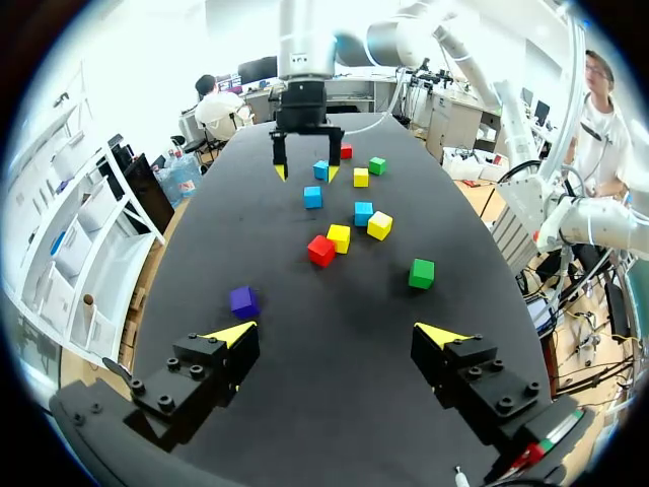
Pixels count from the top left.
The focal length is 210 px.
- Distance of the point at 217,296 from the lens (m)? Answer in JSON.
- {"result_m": 0.290}
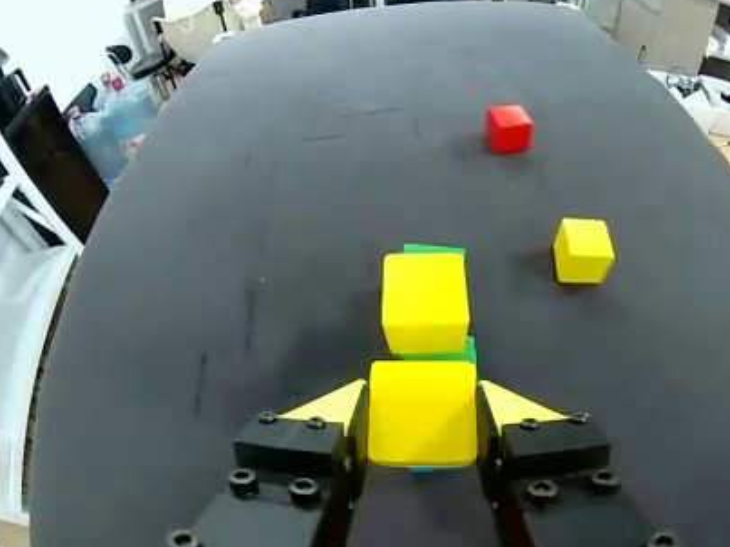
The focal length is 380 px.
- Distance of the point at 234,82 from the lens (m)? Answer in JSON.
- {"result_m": 0.456}
